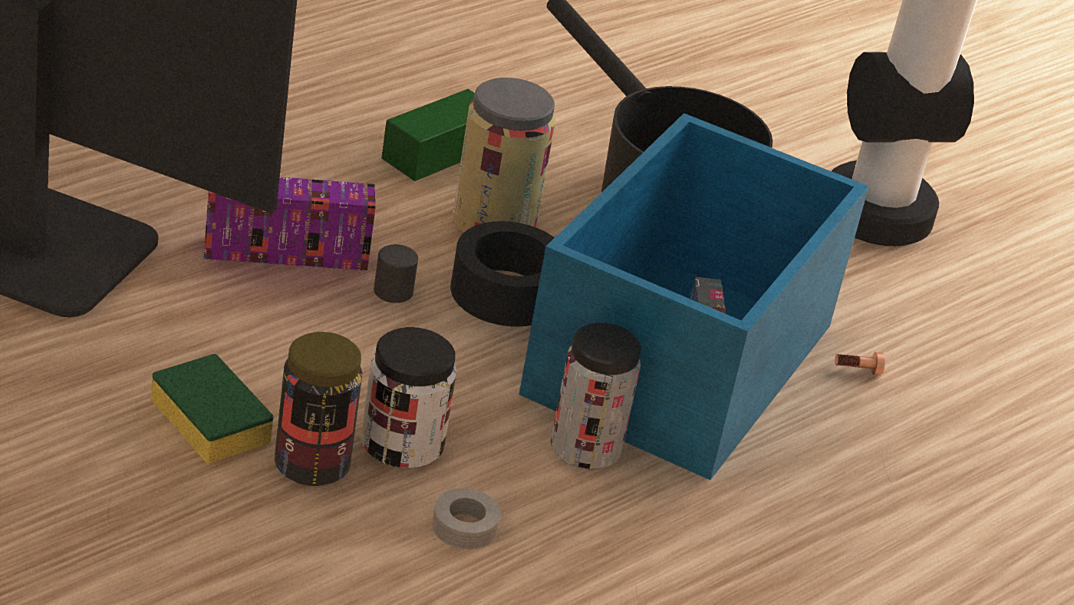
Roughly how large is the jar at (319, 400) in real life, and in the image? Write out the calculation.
Real size ≈ 13.6 cm
Edge pixels: (308, 485), (328, 332)
Apparent size = √((328 − 308)² + (485 − 332)²) = 154 px
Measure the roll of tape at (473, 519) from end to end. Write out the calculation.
Real size ≈ 5.7 cm
Edge pixels: (434, 513), (499, 524)
Apparent size = √((499 − 434)² + (524 − 513)²) = 66 px
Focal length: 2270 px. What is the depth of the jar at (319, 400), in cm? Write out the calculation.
Distance from the camera = focal length × real size ÷ apparent size = 2270 × 13.6 ÷ 154 = 200.5 cm
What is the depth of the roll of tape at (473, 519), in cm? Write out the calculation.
Distance from the camera = focal length × real size ÷ apparent size = 2270 × 5.7 ÷ 66 = 196.0 cm
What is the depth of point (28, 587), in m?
1.830
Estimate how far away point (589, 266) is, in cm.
202.1
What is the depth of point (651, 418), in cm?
206.8
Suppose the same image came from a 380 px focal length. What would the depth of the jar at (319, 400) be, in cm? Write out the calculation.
Distance from the camera = focal length × real size ÷ apparent size = 380 × 13.6 ÷ 154 = 33.6 cm
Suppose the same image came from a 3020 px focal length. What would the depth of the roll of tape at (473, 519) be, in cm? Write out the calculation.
Distance from the camera = focal length × real size ÷ apparent size = 3020 × 5.7 ÷ 66 = 260.8 cm
